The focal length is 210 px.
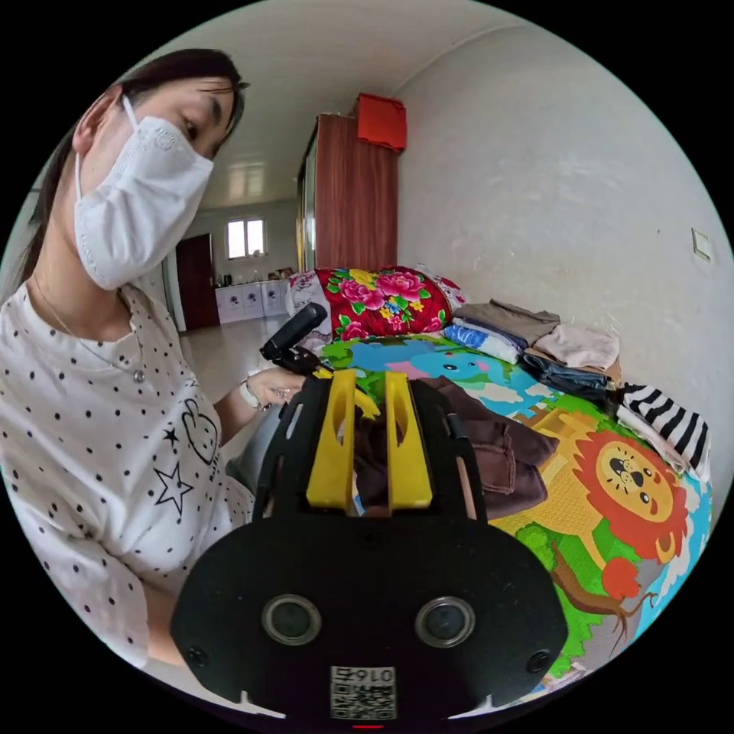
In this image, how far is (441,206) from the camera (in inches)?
50.39

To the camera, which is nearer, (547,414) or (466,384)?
(547,414)

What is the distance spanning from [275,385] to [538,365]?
2.794 feet

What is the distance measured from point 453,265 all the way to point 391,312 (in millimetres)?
721

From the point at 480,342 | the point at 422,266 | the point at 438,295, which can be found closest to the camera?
the point at 480,342

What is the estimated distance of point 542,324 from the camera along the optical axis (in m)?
0.789

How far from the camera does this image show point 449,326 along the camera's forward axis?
41.74 inches

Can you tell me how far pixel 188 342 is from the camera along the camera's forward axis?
3.327m

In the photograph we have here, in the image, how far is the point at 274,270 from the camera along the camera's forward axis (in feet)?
14.554

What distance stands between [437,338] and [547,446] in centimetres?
84.7

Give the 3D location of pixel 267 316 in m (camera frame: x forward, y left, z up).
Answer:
(4.493, 2.298, 1.259)

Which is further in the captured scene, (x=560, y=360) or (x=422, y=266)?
(x=422, y=266)

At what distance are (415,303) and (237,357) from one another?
2612 mm

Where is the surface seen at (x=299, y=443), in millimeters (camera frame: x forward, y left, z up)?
(75, 25, -26)

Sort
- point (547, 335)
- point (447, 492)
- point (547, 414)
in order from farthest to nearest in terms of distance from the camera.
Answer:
point (547, 335)
point (547, 414)
point (447, 492)

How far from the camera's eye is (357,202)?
1493 millimetres

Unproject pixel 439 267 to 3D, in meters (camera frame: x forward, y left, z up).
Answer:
(1.488, -0.546, 0.800)

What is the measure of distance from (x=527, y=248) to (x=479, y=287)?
1.352 ft

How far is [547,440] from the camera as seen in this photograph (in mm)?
338

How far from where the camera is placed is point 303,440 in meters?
0.076

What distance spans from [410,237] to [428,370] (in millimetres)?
1523

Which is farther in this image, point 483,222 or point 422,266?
point 422,266

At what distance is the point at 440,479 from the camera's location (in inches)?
2.50
